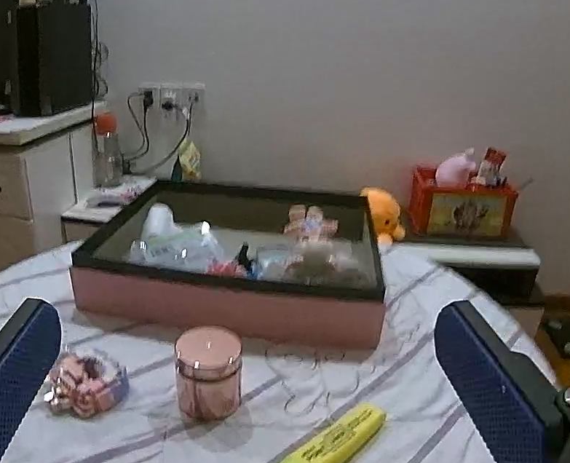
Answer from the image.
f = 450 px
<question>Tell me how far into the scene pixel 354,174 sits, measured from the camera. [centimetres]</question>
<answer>153.1 cm</answer>
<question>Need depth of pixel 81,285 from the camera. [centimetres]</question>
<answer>38.4 cm</answer>
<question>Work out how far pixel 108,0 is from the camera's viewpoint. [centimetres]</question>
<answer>136.6 cm</answer>
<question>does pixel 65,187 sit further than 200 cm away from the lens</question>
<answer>No</answer>
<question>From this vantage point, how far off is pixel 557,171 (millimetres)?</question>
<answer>1445 mm</answer>
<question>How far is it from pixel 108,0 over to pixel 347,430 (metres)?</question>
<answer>1.598 m</answer>
